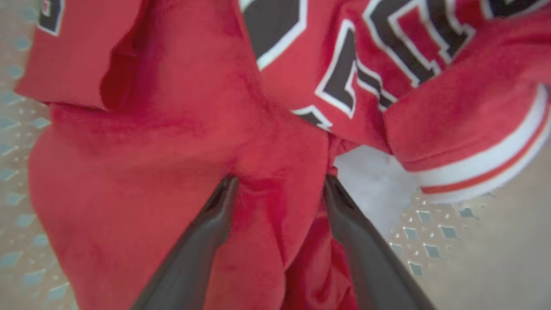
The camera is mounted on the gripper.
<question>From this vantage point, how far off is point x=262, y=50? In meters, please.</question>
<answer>Roughly 0.067 m from the viewpoint.</answer>
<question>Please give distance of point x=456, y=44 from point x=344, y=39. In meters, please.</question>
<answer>That's roughly 0.042 m.</answer>
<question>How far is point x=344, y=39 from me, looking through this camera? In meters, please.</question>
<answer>It's 0.077 m away.</answer>
